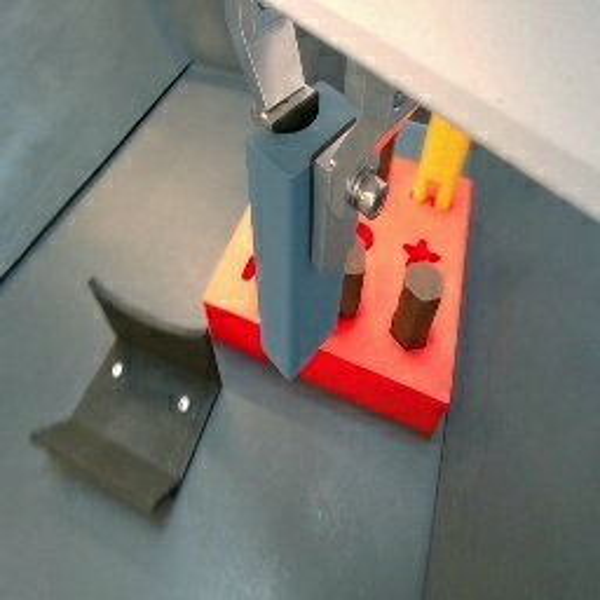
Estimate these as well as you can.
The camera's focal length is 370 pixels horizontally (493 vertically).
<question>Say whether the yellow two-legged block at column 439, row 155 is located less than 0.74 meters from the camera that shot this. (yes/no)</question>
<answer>yes</answer>
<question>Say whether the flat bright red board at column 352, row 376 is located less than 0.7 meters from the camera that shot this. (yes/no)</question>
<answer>yes</answer>
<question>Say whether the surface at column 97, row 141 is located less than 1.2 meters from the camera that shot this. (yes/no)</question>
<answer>yes</answer>
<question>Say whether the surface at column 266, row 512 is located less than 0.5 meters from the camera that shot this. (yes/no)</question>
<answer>yes</answer>
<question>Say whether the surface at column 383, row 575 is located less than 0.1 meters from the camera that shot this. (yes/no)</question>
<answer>no</answer>
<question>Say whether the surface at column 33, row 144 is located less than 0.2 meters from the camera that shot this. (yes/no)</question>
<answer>no</answer>
